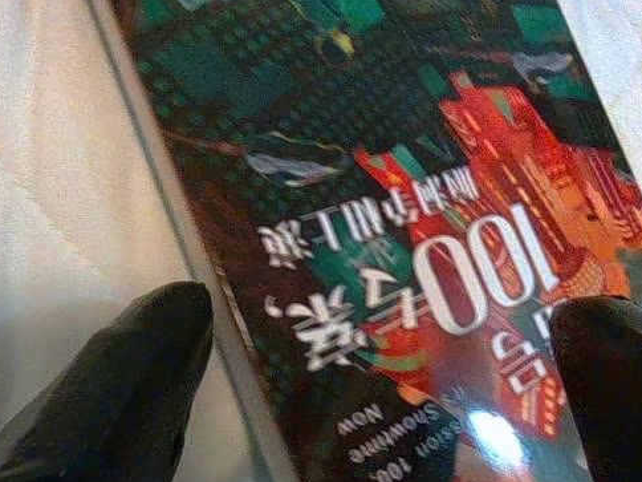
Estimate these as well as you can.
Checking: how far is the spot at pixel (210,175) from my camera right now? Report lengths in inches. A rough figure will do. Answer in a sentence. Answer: The distance between the lens and the spot at pixel (210,175) is 4 in.
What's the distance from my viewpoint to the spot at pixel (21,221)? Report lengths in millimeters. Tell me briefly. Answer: The depth of the spot at pixel (21,221) is 102 mm.
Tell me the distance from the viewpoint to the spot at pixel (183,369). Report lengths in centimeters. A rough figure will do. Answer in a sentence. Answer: The spot at pixel (183,369) lies at roughly 8 cm from the camera.
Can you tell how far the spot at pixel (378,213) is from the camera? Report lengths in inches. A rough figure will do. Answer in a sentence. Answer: The spot at pixel (378,213) appears at a camera distance of 5 in.
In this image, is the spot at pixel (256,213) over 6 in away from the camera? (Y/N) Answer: N.
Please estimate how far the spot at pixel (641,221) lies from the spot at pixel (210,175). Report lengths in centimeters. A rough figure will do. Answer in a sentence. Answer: The segment joining the spot at pixel (641,221) and the spot at pixel (210,175) has a length of 14 cm.
